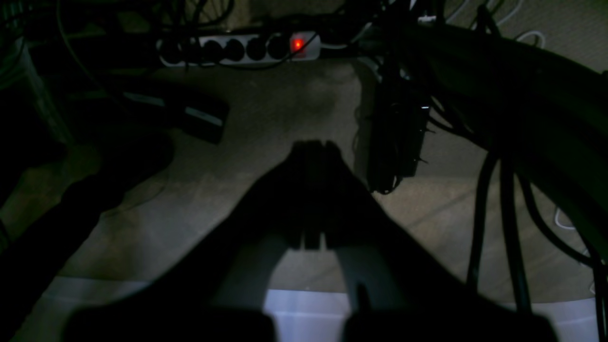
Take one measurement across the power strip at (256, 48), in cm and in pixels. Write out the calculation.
Physical size ≈ 29.9 cm
Opposite edges: (158, 53), (320, 45)
Size in pixels = sqrt((320 - 158)^2 + (53 - 45)^2) = 162 px
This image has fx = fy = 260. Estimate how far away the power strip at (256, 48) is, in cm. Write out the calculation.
Depth = focal length * physical size / size in pixels = 260 * 29.9 / 162 = 48.0 cm
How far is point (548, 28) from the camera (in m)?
0.519
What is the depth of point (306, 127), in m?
0.633
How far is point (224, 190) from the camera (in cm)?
75.2
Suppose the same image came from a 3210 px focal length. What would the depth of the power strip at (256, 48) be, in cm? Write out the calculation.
Depth = focal length * physical size / size in pixels = 3210 * 29.9 / 162 = 592.5 cm
